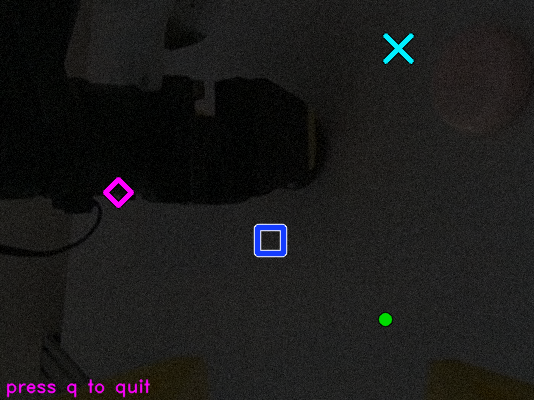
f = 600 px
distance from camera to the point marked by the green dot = 329 millimetres
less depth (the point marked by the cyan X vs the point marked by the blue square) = The point marked by the cyan X
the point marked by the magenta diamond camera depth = 300 millimetres
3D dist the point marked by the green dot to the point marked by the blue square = 116 millimetres
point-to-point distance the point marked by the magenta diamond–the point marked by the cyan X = 169 millimetres
